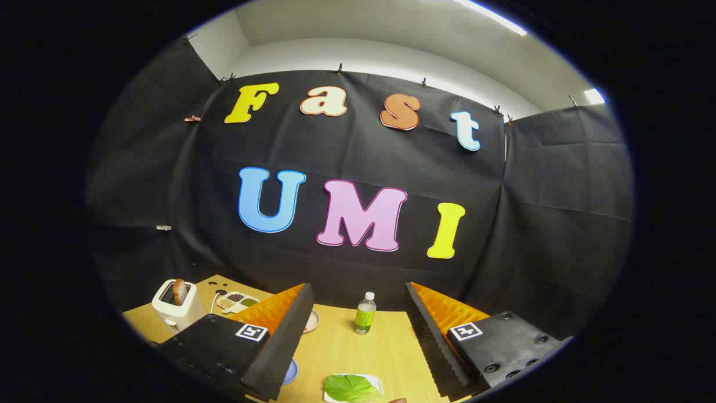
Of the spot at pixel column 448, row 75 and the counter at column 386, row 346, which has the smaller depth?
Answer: counter at column 386, row 346
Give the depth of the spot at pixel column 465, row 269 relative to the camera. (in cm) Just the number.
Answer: 83
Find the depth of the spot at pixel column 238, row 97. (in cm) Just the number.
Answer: 86
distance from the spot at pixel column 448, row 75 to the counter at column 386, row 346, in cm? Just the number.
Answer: 177
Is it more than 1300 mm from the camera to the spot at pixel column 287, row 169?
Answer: no
